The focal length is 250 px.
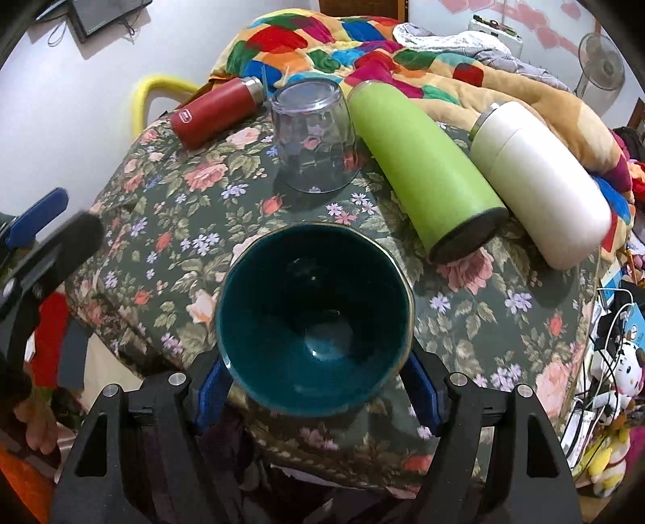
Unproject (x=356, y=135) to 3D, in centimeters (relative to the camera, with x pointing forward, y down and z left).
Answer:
(23.1, -13.5, -4.3)

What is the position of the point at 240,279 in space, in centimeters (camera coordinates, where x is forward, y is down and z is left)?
(8.8, 0.5, 2.7)

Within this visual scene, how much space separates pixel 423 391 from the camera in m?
0.07

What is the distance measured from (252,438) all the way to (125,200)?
43.6cm

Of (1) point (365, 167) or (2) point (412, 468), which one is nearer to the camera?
(2) point (412, 468)

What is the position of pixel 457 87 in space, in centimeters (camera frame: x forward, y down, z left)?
(38.7, -40.9, -32.6)

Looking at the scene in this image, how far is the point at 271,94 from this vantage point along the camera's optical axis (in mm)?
463

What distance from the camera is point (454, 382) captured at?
68 millimetres

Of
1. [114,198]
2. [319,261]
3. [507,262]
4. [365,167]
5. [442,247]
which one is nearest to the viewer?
[319,261]

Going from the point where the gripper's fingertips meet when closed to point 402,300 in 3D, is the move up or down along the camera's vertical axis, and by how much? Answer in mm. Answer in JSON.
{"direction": "up", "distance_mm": 25}

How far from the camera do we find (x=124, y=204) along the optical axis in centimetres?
32.1

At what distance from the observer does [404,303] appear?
7.7 centimetres

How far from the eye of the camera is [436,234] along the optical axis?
0.435 feet

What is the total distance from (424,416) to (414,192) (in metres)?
0.13

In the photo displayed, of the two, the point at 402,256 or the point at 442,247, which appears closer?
the point at 442,247

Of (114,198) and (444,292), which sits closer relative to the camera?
(444,292)

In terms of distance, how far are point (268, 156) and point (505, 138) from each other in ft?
0.73

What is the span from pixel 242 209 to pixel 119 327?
24.9 cm

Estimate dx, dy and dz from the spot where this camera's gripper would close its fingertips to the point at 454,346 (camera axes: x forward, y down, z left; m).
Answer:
(0.017, 0.018, -0.095)

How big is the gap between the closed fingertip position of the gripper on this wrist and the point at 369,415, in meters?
0.07

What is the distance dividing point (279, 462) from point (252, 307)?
0.32 meters

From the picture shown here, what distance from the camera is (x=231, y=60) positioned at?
53.2cm

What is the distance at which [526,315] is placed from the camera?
14.1 cm

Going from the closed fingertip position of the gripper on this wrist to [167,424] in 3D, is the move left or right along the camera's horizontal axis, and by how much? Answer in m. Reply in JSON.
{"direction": "left", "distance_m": 0.041}

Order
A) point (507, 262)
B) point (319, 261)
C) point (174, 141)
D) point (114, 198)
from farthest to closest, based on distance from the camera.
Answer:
point (174, 141), point (114, 198), point (507, 262), point (319, 261)

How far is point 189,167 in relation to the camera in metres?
0.27

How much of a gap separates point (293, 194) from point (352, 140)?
7.0 cm
